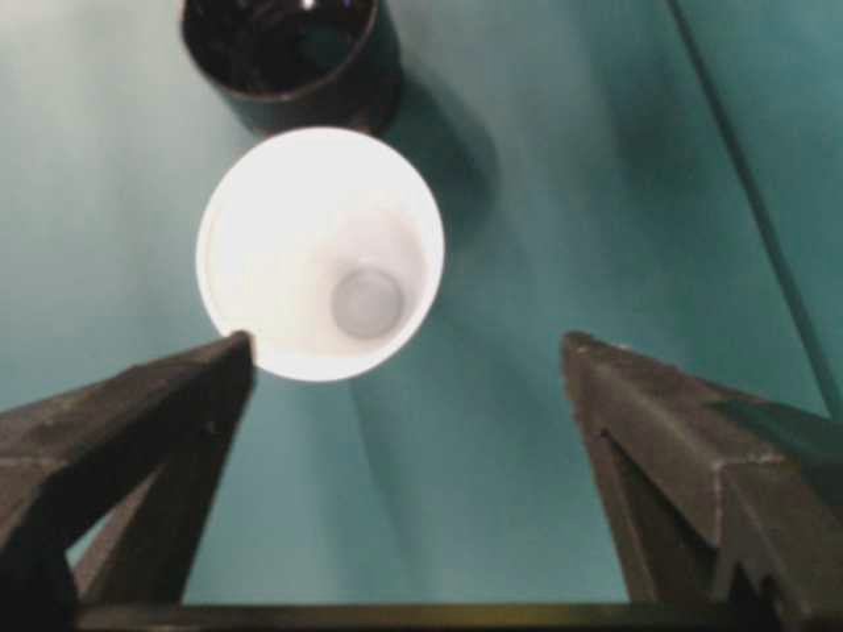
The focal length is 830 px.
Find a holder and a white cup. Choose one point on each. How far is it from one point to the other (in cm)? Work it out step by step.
Holder: at (293, 59), depth ≈ 33.7 cm
White cup: at (319, 254), depth ≈ 31.3 cm
Offset in the image plane ≈ 8.5 cm
Depth offset = 33.7 − 31.3 = 2.4 cm
Distance = √(offset in the image plane² + depth offset²) = √(8.5² + 2.4²) = 8.8 cm
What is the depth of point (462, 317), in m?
0.319
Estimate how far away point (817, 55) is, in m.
0.323
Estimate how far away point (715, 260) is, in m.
0.312
